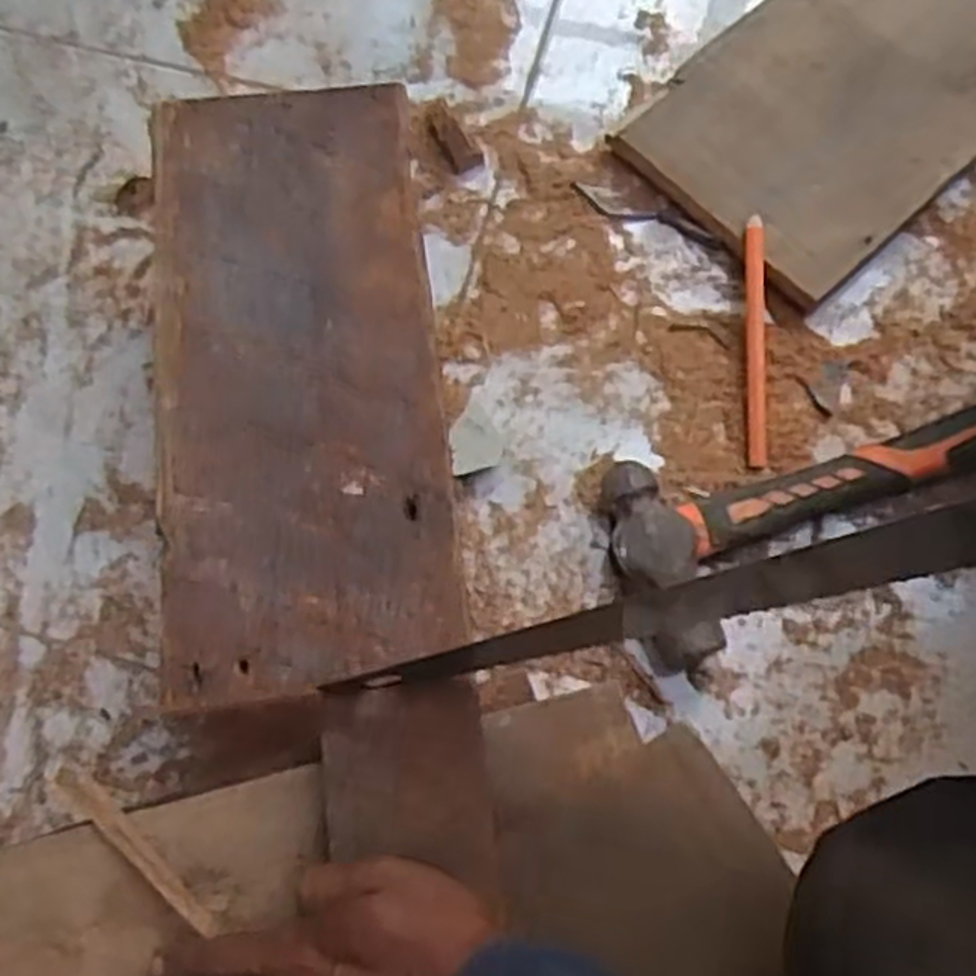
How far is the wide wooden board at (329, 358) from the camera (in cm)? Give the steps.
Endpoints: (262, 95), (309, 692)
Real size ~ 32.1 cm
Size in the image = sqrt((309 - 262)**2 + (692 - 95)**2) = 599 px
Focal length ~ 1010 px
Depth = focal length * real size / size in the image = 1010 * 32.1 / 599 = 54.1 cm
